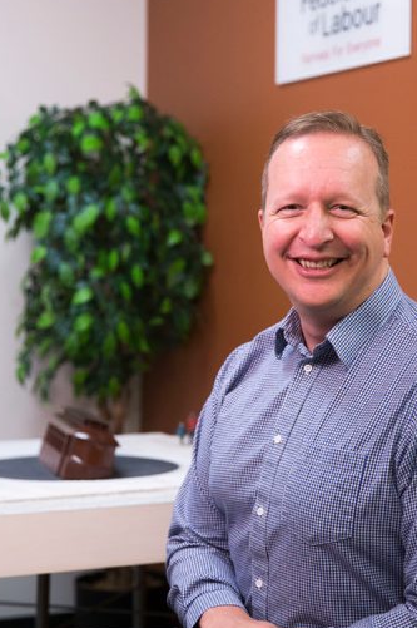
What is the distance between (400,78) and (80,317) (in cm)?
127

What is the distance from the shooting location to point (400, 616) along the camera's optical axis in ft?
4.81

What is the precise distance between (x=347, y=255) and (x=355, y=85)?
136 centimetres

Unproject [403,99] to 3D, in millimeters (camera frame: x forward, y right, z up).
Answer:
(2754, 476, 522)

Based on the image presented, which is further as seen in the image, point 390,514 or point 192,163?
point 192,163

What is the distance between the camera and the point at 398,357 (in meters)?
1.62

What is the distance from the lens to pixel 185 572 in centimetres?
180

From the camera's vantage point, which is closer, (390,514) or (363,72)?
(390,514)

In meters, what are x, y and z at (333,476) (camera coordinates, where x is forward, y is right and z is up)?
(1.57, 0.17, -0.23)

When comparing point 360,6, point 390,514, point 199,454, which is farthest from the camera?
point 360,6

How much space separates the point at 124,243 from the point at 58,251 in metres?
0.22

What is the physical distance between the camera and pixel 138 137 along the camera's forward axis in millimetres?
3539

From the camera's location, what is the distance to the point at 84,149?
345 cm

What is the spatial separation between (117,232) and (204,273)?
37cm

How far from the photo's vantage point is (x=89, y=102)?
367cm

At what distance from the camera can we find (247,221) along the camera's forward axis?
136 inches

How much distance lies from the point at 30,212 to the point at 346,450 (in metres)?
2.23

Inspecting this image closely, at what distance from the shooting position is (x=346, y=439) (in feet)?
5.21

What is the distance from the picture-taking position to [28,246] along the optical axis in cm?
387

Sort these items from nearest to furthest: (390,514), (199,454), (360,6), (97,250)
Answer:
1. (390,514)
2. (199,454)
3. (360,6)
4. (97,250)

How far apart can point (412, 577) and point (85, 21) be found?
9.56 ft

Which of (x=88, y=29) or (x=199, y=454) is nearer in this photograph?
(x=199, y=454)

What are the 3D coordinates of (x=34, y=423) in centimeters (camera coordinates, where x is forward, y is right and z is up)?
(391, -60, -37)
